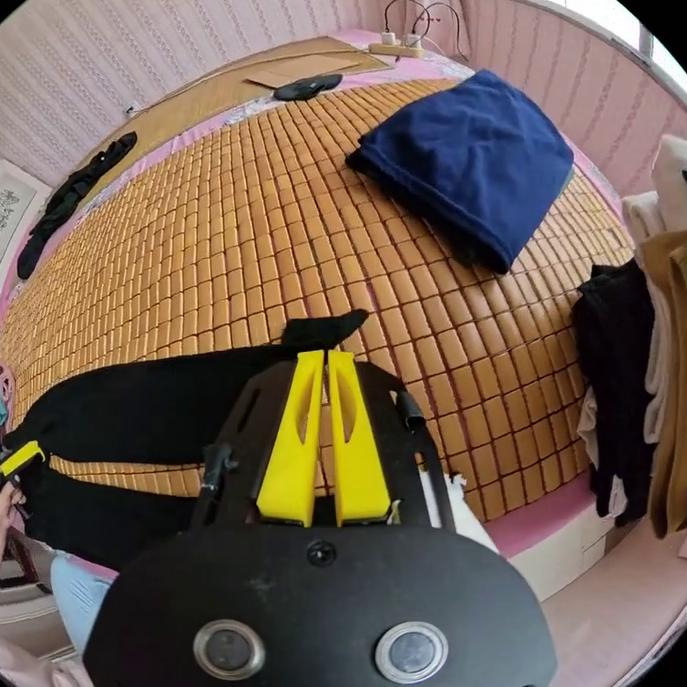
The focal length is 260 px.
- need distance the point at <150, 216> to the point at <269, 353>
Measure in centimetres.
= 39.3
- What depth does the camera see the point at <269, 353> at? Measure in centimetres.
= 24.5
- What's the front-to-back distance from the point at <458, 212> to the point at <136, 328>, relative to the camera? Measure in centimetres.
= 6.0
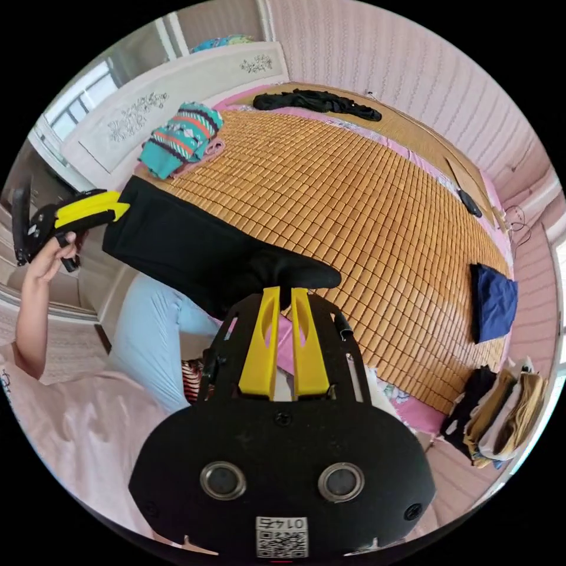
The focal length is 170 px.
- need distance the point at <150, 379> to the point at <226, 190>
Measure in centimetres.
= 51.1
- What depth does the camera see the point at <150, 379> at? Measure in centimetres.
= 24.4
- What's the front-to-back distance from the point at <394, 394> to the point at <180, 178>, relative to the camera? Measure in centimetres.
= 16.4
